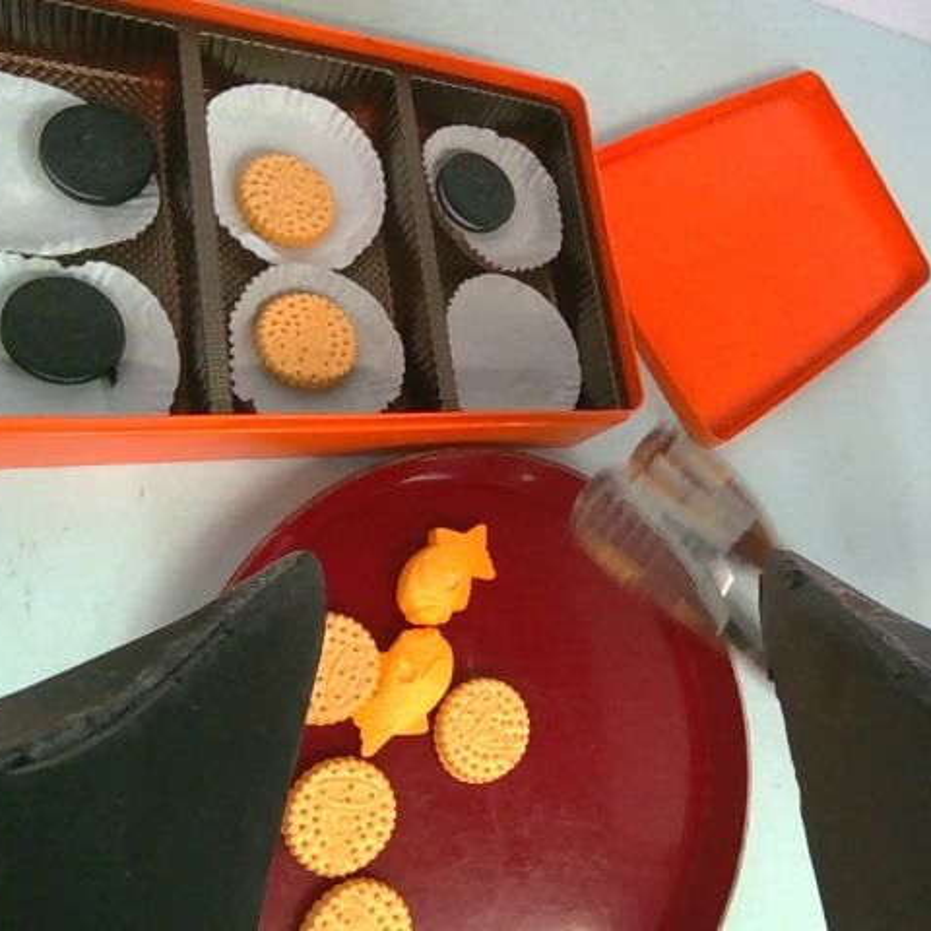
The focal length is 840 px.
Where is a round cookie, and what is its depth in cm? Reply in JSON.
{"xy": [348, 668], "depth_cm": 37.0}
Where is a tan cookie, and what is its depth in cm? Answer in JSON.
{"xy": [286, 194], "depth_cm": 41.2}
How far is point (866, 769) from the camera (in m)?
0.099
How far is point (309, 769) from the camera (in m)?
0.362
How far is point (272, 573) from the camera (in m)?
0.127
